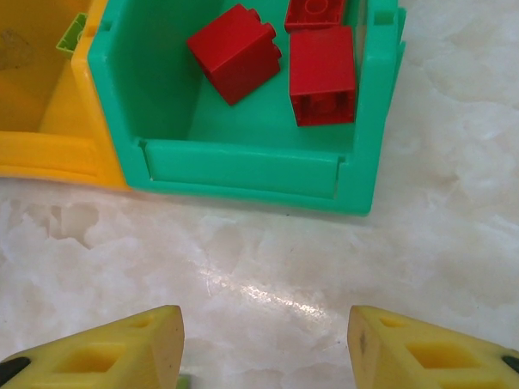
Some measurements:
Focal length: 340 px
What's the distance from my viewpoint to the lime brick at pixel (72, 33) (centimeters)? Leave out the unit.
23.3
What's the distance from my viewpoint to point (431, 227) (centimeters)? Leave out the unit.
16.2
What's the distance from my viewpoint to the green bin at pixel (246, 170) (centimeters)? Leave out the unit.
15.2
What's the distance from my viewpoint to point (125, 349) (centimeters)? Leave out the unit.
6.8
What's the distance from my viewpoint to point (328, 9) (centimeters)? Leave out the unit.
18.7
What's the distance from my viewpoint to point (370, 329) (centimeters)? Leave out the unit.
7.6
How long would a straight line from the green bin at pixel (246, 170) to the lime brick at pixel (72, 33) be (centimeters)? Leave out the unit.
17.8
